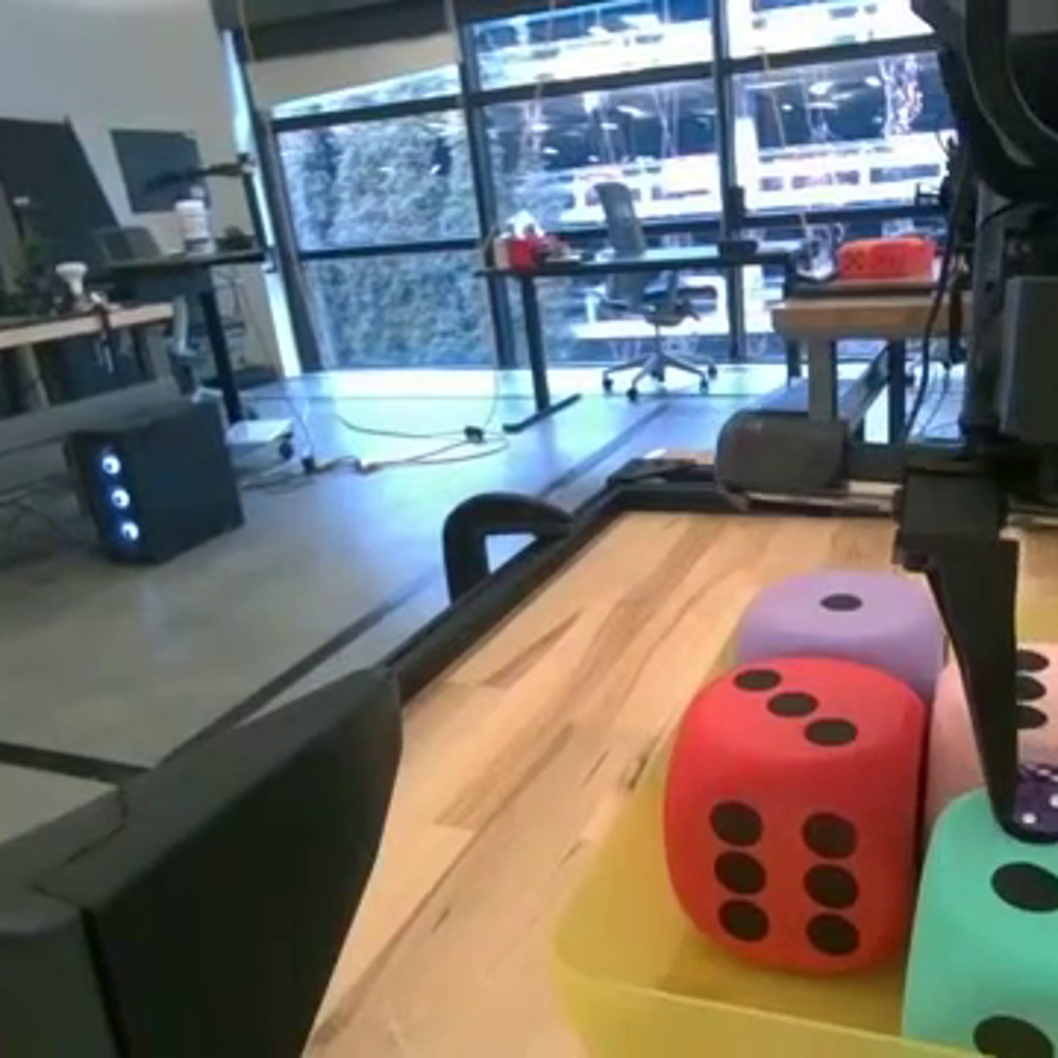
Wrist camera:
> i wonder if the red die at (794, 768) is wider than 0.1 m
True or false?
False.
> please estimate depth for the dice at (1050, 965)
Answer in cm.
Around 20.5 cm.
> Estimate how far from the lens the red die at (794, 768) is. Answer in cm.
Around 28.7 cm.
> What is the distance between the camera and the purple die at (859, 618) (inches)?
Around 14.9 in.
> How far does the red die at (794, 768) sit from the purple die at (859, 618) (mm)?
Around 105 mm.
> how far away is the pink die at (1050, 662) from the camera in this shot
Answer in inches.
Around 12.9 in.
